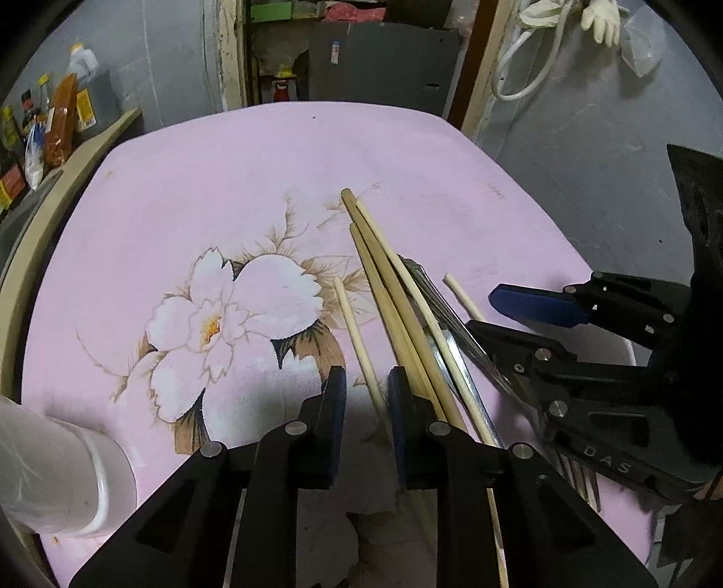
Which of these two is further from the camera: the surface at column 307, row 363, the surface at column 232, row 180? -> Between the surface at column 307, row 363 and the surface at column 232, row 180, the one lying at greater depth is the surface at column 232, row 180.
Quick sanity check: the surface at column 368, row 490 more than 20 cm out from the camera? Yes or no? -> no
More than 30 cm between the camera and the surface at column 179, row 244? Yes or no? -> no
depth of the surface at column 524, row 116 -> In camera coordinates, the surface at column 524, row 116 has a depth of 61.2 cm.
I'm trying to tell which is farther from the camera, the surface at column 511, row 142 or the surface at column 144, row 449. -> Of the pair the surface at column 511, row 142 and the surface at column 144, row 449, the one farther out is the surface at column 511, row 142.
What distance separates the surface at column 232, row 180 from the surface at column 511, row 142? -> distance from the surface at column 232, row 180 to the surface at column 511, row 142 is roughly 91.3 cm
